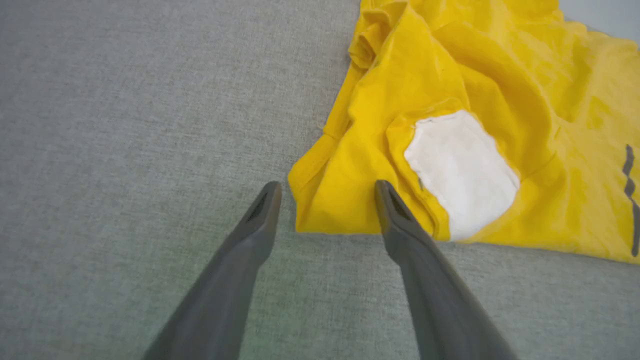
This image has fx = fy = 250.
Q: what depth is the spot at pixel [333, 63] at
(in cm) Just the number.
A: 15.4
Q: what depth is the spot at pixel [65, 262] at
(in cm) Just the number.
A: 9.9
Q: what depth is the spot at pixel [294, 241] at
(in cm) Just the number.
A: 11.3
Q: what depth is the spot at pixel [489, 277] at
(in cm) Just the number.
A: 11.8
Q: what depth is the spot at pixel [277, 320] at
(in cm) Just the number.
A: 10.2
